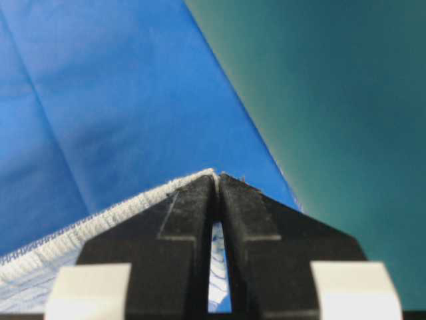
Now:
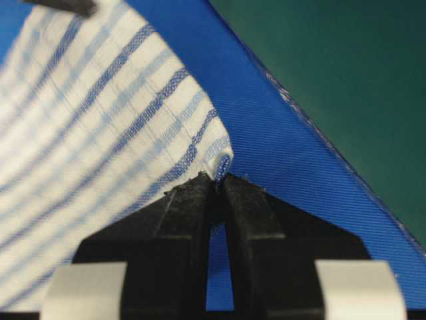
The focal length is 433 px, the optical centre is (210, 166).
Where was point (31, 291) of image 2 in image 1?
out of view
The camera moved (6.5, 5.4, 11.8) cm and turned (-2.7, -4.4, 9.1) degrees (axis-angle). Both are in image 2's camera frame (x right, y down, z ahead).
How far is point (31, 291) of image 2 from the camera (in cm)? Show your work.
Same point in image 1: out of view, so can't triangulate
Depth by eye ≈ 21.1 cm
